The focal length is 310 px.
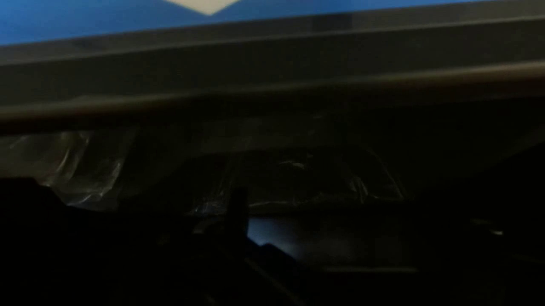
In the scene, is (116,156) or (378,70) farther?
(116,156)

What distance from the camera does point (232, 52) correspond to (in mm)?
97

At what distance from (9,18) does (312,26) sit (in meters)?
0.10

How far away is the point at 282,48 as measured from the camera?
0.313 feet

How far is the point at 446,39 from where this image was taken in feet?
0.30

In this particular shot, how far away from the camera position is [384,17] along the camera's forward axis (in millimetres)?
96

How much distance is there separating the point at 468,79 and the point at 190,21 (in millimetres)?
87

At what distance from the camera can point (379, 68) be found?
0.09 m

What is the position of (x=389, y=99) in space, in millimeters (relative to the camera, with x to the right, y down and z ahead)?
(37, -17, 98)

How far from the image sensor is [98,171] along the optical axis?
0.922ft

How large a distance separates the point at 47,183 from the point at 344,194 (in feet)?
1.22

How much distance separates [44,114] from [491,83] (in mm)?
139

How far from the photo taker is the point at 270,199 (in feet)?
1.59

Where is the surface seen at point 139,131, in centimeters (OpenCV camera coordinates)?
(-13.5, -2.3, 31.5)

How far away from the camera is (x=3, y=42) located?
0.344ft

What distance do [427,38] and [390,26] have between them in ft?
0.04

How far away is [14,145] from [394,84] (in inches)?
9.21

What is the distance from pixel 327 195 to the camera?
48.3cm

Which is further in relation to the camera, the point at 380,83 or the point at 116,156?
the point at 116,156

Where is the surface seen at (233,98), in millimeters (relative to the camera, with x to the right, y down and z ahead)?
(-13, -18, 97)
